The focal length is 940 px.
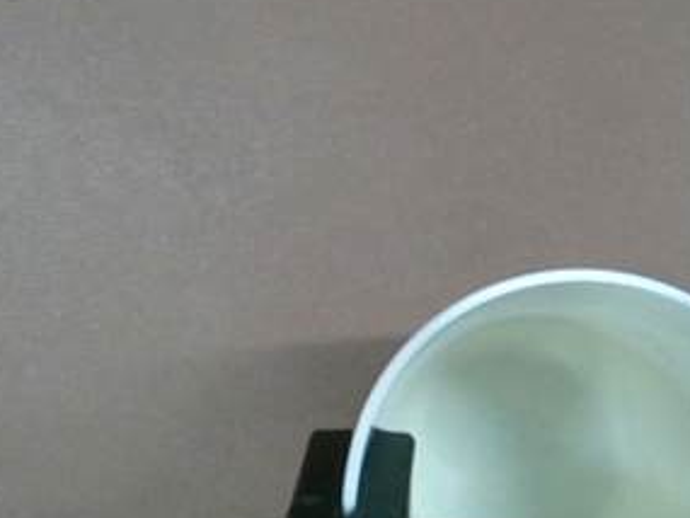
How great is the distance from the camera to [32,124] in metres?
0.231

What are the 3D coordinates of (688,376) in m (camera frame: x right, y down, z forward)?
(0.059, 0.020, 0.159)

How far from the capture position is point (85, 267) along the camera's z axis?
0.750 feet

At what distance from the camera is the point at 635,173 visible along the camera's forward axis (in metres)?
0.218

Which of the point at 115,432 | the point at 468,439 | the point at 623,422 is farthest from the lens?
the point at 115,432

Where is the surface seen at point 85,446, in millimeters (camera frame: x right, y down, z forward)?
(-59, 43, 227)

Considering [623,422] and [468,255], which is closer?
[623,422]

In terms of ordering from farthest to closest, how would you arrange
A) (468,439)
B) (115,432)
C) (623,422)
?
(115,432) > (468,439) > (623,422)

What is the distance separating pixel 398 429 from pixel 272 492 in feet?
0.127

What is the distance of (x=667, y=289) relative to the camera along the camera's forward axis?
0.456 feet

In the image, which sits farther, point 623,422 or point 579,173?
point 579,173

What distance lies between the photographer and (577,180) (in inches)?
8.64

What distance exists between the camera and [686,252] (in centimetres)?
21.6

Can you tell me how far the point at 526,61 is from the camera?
0.221m

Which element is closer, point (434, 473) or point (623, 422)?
point (623, 422)

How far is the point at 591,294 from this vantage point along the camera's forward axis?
14.5 centimetres

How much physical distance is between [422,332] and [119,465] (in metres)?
0.113

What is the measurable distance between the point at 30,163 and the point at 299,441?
0.093 m

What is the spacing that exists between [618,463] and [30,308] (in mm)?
138

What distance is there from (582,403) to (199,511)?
0.301ft

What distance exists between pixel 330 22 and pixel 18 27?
7.7 centimetres

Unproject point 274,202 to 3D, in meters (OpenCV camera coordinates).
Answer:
(-0.016, -0.014, 0.225)

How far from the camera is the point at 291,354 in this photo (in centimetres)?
22.4
